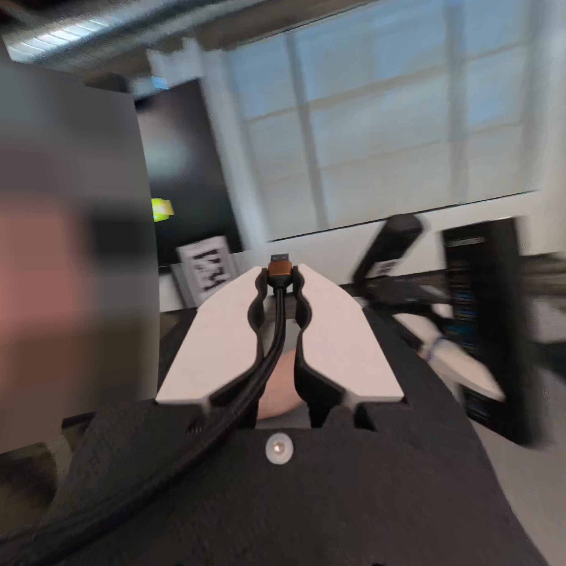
From the viewpoint of this photo, point (187, 328) is 86 millimetres away.
In the depth comparison of point (259, 435) and point (223, 222), the closer one is point (259, 435).
In this image, the depth of point (283, 97) is roughly 2596 millimetres.
Between point (184, 22) and point (484, 264), the lens is nearest to point (484, 264).
